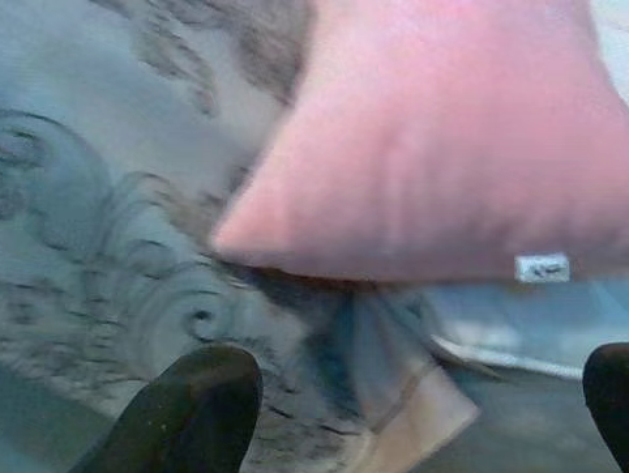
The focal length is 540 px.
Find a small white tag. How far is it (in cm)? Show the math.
Location: (540, 269)
Edges: (515, 270), (569, 267)
Size in the image = √((569 − 515)² + (270 − 267)²) = 54 px
Physical size ≈ 3.4 cm
Depth = focal length × physical size / size in the image = 540 × 3.4 / 54 = 34.0 cm
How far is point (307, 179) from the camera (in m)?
0.339
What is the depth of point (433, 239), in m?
0.339
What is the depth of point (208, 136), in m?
0.351
